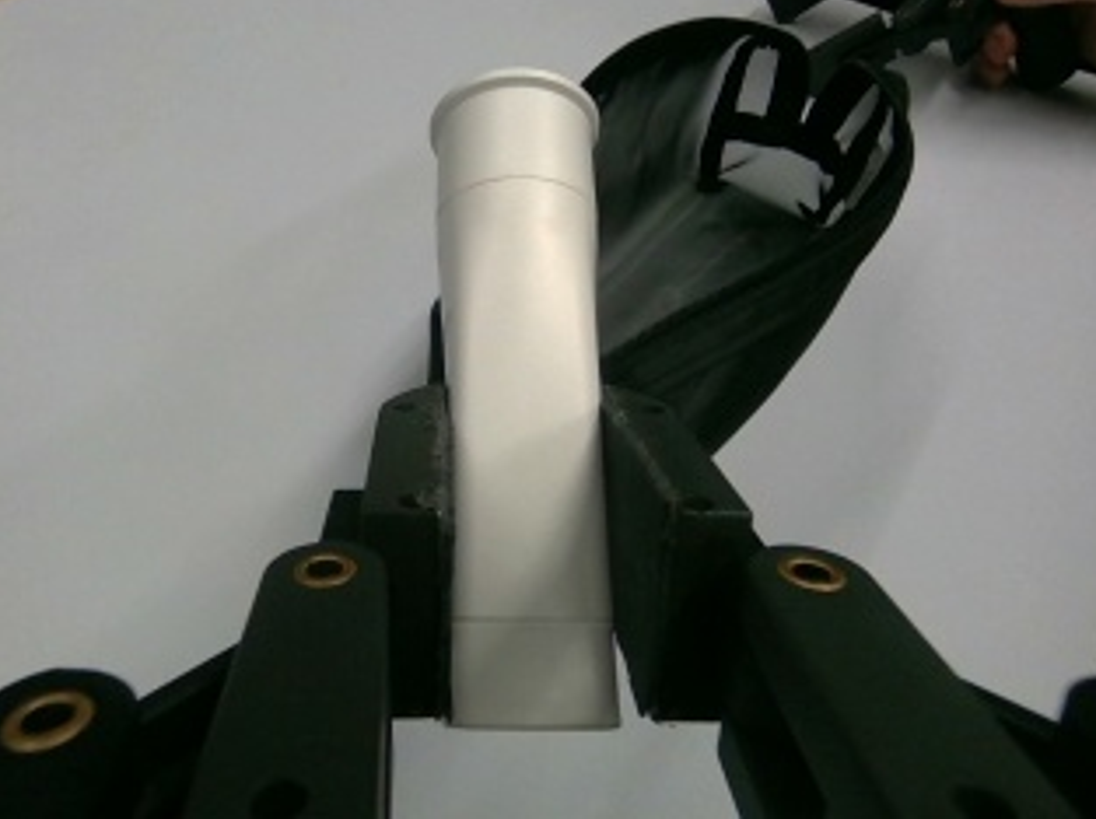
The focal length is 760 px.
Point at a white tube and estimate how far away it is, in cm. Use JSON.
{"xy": [519, 348], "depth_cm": 10.5}
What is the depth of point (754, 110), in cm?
29.3
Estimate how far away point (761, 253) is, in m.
0.29
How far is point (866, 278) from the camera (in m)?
0.28
